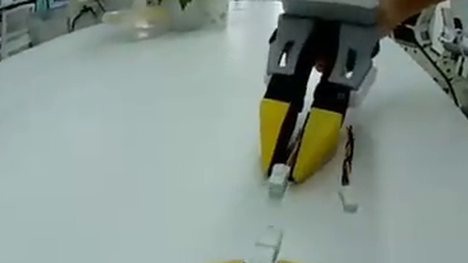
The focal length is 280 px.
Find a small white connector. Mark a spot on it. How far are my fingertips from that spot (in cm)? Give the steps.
Where the fingertips would meet: at (261, 238), depth ≈ 12.4 cm
Small white connector: at (278, 179), depth ≈ 17.2 cm
Ahead = object depth - fingertip depth = 17.2 - 12.4 = 4.8 cm
Right of the fingertips ≈ 1.0 cm
Down from the fingertips ≈ -2.0 cm
Distance = √(ahead² + right² + down²) = √(4.8² + 1.0² + (-2.0)²) = 5.3 cm
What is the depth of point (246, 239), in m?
0.144
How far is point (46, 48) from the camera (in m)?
0.675
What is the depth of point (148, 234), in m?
0.142
